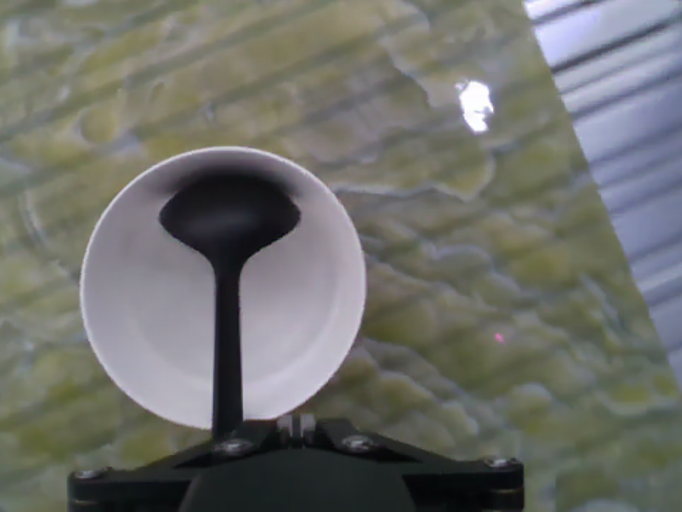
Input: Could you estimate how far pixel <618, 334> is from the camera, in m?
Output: I'd say 0.512 m.
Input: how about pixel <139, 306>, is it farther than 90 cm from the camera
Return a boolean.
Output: False
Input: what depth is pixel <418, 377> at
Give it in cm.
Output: The depth is 50.2 cm.
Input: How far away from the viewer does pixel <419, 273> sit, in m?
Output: Roughly 0.500 m.
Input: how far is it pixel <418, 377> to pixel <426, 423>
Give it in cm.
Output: It's about 3.6 cm.
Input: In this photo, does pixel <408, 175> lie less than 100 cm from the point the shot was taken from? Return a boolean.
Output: True
